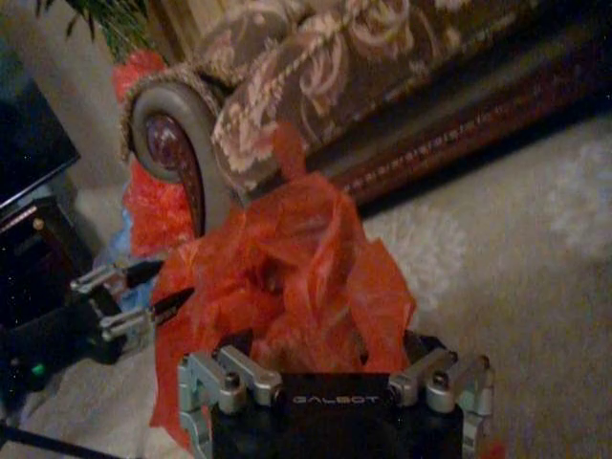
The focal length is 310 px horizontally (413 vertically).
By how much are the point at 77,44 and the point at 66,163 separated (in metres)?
0.682

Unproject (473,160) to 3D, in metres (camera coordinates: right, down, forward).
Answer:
(0.501, -0.171, 0.942)

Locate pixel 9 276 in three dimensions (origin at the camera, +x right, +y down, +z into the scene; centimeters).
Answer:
(-171.5, 18.0, 175.5)

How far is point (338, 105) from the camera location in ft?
2.541

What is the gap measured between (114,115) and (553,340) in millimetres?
2603

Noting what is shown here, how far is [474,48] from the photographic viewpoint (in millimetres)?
663

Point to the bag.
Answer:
(297, 276)

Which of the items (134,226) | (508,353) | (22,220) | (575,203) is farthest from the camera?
(22,220)

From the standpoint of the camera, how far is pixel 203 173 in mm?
1031

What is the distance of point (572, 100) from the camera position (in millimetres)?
716

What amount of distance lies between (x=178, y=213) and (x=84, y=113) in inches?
59.40

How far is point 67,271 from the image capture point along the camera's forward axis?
184.8 centimetres

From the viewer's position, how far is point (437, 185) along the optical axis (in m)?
0.952

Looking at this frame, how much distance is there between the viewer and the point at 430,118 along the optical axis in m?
0.822

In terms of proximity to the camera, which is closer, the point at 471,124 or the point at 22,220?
the point at 471,124

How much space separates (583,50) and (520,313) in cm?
51.3

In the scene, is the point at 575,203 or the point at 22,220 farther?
the point at 22,220

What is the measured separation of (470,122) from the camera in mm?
793
